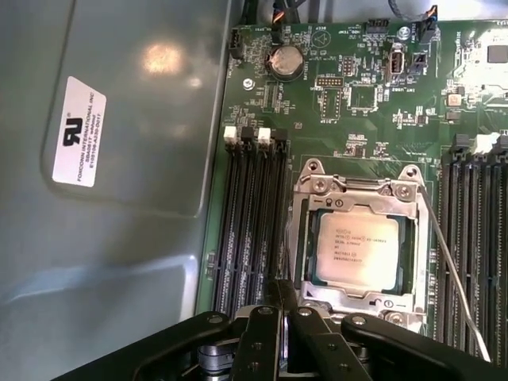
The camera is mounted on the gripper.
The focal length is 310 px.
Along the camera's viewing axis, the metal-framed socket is 0.177 metres out.
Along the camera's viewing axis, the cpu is 0.171 metres out.
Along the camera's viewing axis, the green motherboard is 0.190 metres out.
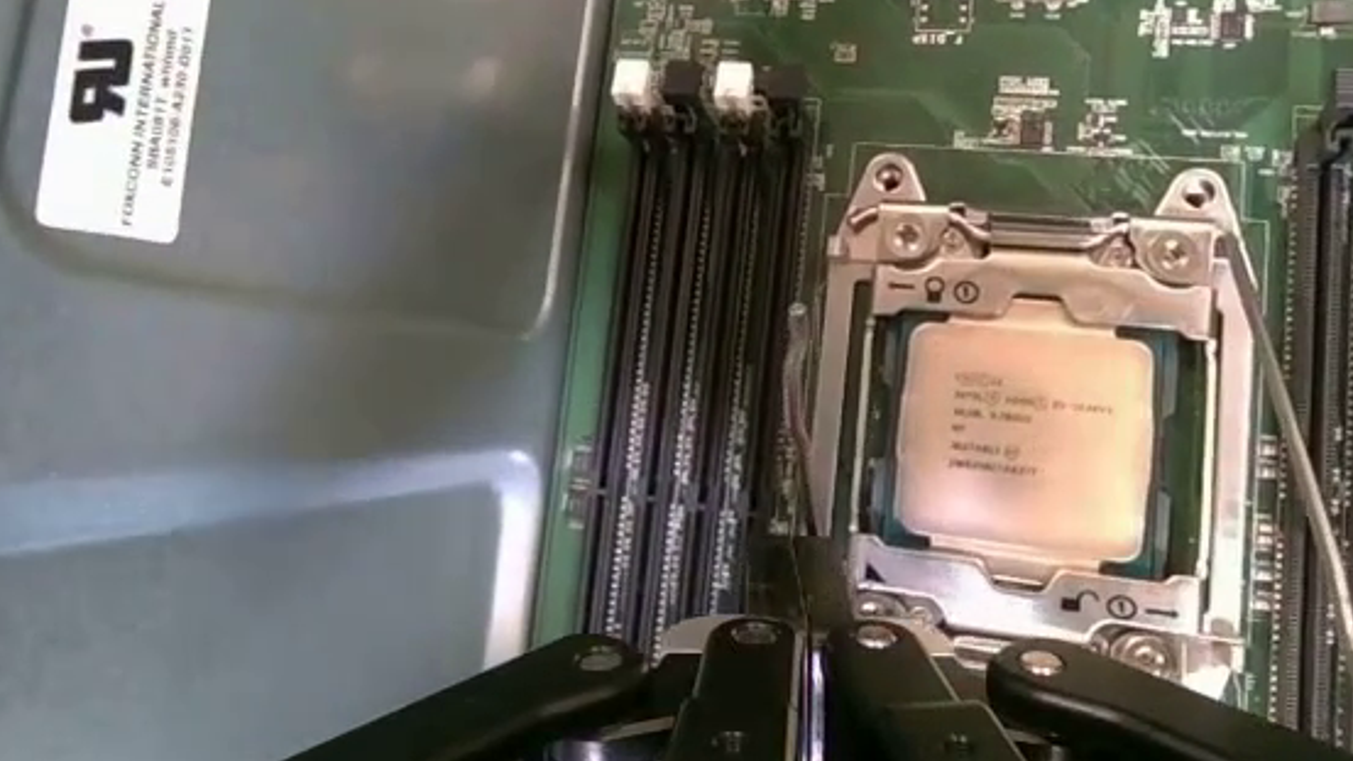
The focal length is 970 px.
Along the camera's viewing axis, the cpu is 0.168 metres out.
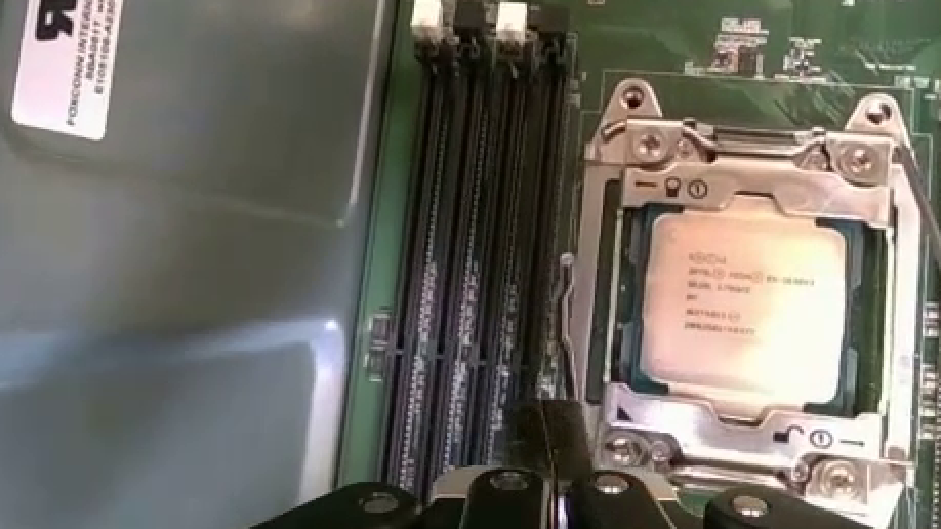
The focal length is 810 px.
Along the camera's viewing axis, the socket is 0.183 metres out.
